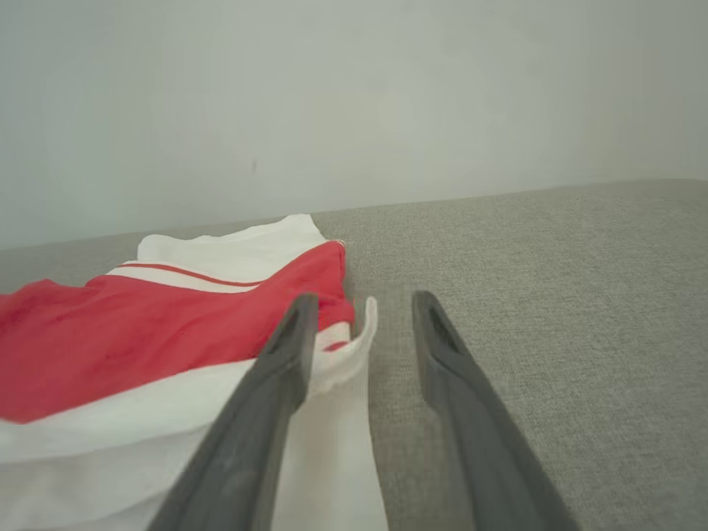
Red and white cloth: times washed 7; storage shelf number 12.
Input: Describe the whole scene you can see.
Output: A red and white piece of cloth lies crumpled on a grey, textured surface, mostly on the left side of the view. Your two gripper fingers reach in from the bottom, and a plain pale wall fills the background.
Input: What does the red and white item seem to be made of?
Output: Soft fabric
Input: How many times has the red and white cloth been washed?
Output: 7 times
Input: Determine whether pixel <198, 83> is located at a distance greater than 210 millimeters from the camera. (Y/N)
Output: Y
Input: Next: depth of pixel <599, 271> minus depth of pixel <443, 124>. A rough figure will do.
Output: -223 millimeters
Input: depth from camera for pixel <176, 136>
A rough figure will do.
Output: 439 millimeters
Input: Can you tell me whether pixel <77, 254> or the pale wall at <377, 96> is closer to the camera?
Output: pixel <77, 254>
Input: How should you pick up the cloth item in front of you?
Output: Pinch a raised fold gently between your fingers and lift slowly so it doesn't snag or drag.
